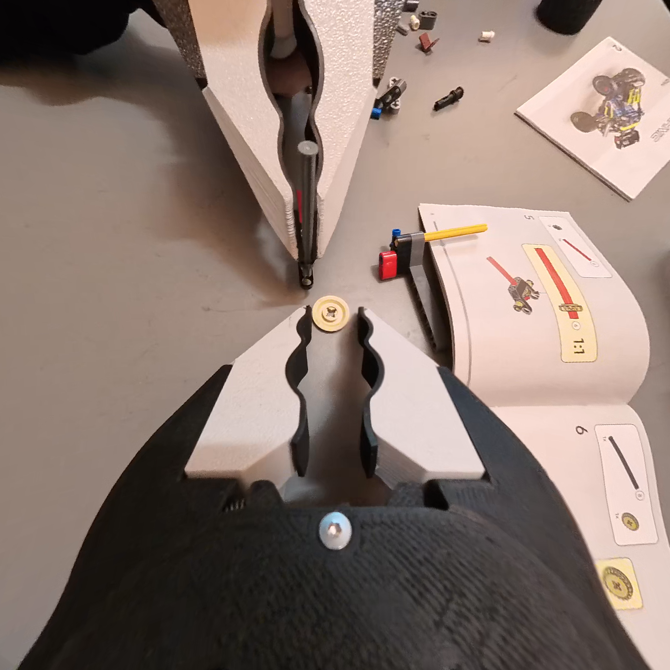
How far does the spot at <284, 11> lie from the point of view of this shot (metres)? A rough figure will do.
approx. 0.11 m
Give me the depth of the spot at <668, 422>. In metres, please. A rough figure will do.
approx. 0.15 m
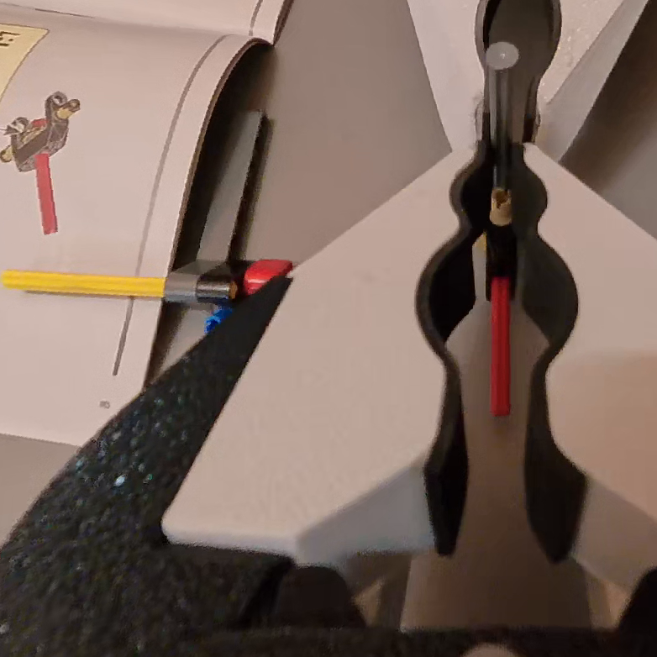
How far does the spot at <618, 191> lie from the point of view of this shot (metres)? A rough figure will do.
approx. 0.18 m
Give me the depth of the spot at <78, 428>. In metres, please. A rough figure will do.
approx. 0.19 m
